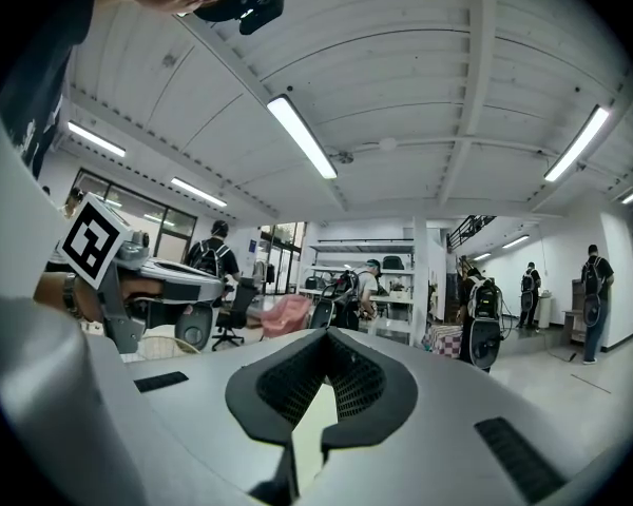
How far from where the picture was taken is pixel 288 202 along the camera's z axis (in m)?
3.57

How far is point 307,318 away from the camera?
2590 mm

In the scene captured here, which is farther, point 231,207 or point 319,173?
point 231,207

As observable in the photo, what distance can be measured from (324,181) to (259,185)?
137.5 cm

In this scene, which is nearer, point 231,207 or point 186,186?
point 186,186

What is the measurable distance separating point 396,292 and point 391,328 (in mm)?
522

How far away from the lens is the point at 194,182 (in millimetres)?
2817

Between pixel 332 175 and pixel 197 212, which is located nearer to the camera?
pixel 332 175

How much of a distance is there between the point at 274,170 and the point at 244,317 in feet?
7.83

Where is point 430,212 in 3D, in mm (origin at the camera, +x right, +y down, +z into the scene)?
(2069, -746, 2447)

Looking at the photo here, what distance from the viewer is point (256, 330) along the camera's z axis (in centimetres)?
302.9

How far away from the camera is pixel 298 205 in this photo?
141.59 inches

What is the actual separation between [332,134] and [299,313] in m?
2.61

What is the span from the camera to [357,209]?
10.396 feet

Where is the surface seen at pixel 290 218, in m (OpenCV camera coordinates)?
(-0.650, -0.858, 3.929)

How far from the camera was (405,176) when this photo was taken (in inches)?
82.75

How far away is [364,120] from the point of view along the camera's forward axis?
1374 mm
